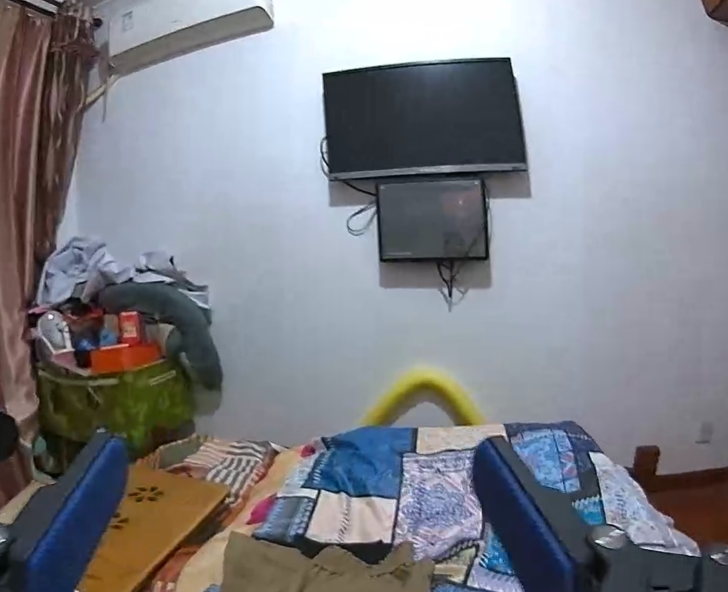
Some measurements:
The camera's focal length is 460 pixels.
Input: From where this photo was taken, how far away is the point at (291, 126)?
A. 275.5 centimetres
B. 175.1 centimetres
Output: B
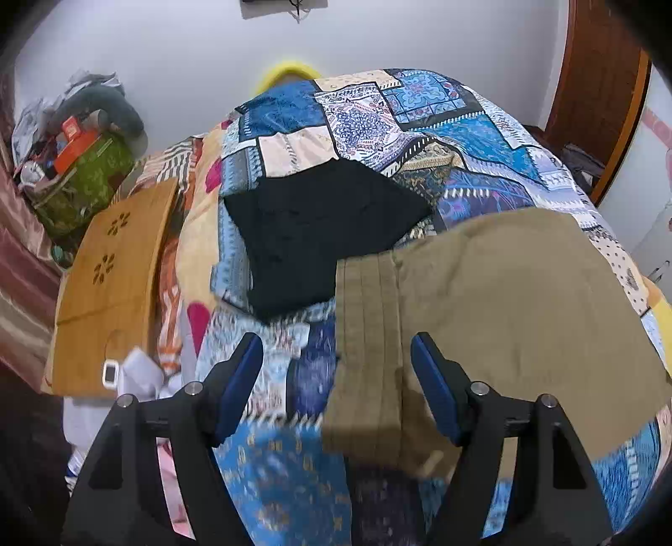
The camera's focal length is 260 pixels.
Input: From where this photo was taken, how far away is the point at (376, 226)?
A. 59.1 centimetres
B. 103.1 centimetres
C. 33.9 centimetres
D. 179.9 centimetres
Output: C
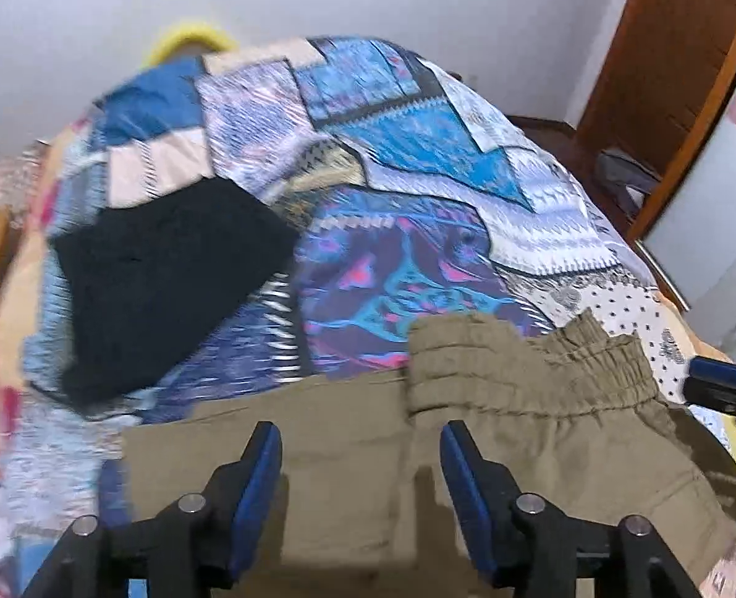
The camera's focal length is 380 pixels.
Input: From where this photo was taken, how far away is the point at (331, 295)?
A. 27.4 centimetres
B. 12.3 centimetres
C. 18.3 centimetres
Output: A
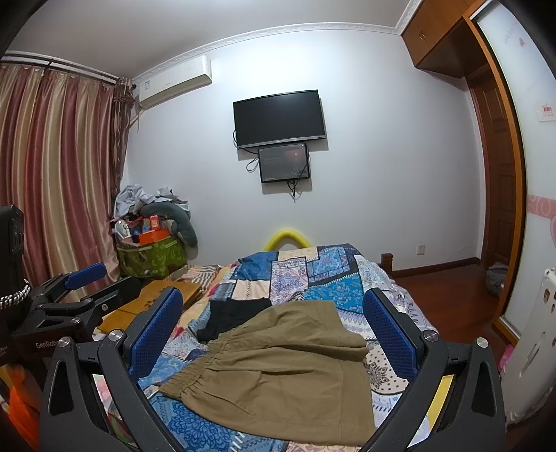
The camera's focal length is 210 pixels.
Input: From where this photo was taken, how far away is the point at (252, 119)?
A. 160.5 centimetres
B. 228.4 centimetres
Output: A
